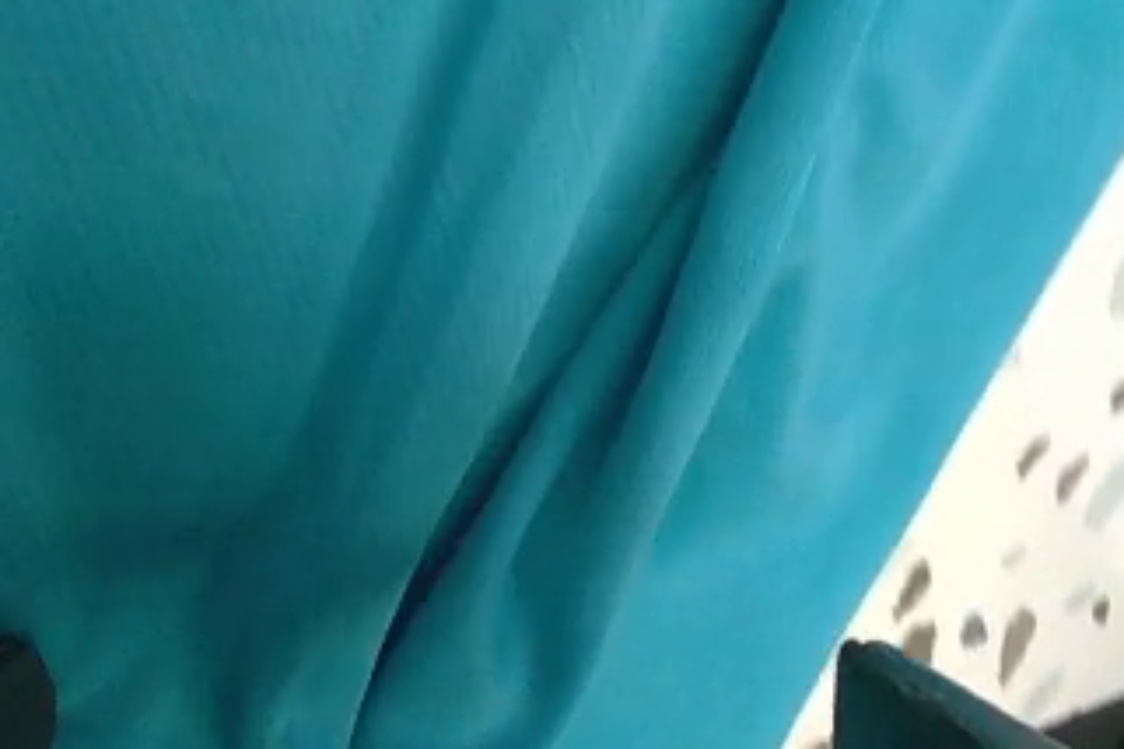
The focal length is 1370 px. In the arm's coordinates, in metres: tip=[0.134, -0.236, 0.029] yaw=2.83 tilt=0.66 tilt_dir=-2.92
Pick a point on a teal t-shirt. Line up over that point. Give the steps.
Teal t-shirt: at (337, 162)
Spot straight below the gripper: (371, 610)
Offset right in the image ≈ 0.003 m
Offset up in the image ≈ 0.050 m
Image right, in the arm's axes = (cos(yaw), sin(yaw)) = (cos(2.83), sin(2.83)) = (-0.952, 0.307)
Image up, in the arm's axes = (-sin(yaw), cos(yaw)) = (-0.307, -0.952)
Move = offset right · image right + offset up · image up = 0.003 · (-0.952, 0.307) + 0.050 · (-0.307, -0.952) = (-0.018, -0.047) m
Target = tip + move = (0.134, -0.236) + (-0.018, -0.047) = (0.116, -0.283) m
Length of the move = √((-0.018)² + (-0.047)²) = 0.050 m
Lined up already (within 0.02 m)? 0.050 ≥ 0.02, so no
